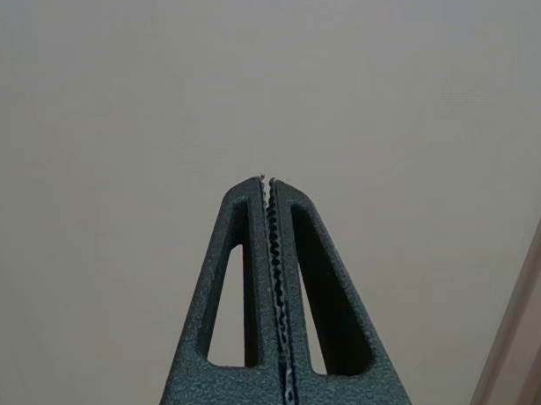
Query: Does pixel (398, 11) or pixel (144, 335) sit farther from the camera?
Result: pixel (144, 335)
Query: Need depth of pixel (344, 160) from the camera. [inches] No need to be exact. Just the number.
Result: 21
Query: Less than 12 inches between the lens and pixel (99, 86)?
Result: No.
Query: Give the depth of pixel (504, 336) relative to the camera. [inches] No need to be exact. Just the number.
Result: 24
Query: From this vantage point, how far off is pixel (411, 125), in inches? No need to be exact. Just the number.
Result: 21
